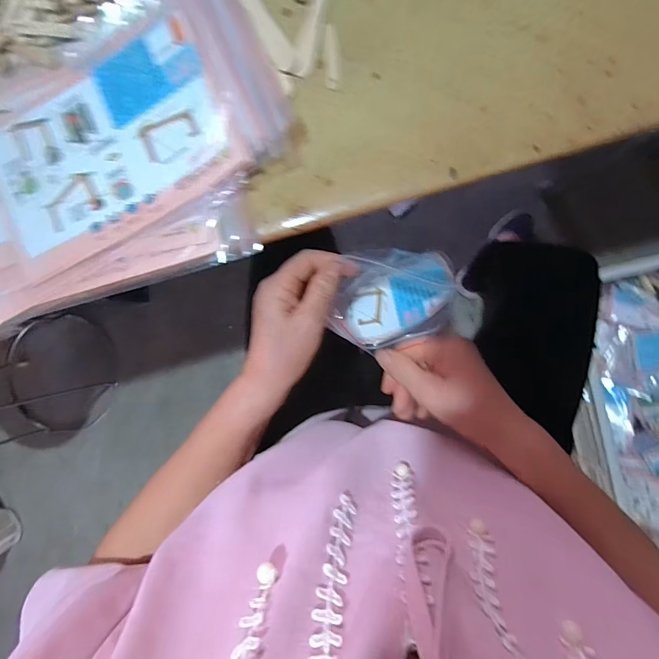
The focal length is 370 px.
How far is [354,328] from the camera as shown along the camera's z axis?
1.192 feet

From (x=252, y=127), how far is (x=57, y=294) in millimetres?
209

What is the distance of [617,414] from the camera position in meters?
0.805

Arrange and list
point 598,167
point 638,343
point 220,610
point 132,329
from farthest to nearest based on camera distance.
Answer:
point 132,329 > point 598,167 > point 638,343 > point 220,610

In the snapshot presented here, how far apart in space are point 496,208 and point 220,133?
0.878 metres

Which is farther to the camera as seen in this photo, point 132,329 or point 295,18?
point 132,329

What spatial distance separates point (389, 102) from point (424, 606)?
0.315 m

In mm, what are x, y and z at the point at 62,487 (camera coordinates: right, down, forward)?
(-835, 493, 1161)

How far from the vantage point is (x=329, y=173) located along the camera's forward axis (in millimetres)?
282

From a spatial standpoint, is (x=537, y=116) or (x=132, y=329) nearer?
(x=537, y=116)

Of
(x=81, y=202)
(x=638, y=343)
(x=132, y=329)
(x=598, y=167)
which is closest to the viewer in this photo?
(x=81, y=202)

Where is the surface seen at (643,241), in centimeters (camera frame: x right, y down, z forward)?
(79.8, -22.5, 94.4)

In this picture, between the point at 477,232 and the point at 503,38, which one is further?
the point at 477,232

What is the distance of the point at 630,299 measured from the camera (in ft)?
2.717

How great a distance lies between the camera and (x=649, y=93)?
0.251m

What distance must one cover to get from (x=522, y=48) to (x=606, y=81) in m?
0.062

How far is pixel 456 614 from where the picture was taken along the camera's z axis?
169 mm

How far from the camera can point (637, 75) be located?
0.254m

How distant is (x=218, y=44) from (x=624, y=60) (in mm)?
289

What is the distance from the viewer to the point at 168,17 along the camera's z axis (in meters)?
0.280

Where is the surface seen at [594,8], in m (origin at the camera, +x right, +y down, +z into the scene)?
(0.184, -0.224, 0.259)

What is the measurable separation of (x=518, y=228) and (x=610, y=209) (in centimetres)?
26.1

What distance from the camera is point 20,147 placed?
31.1cm
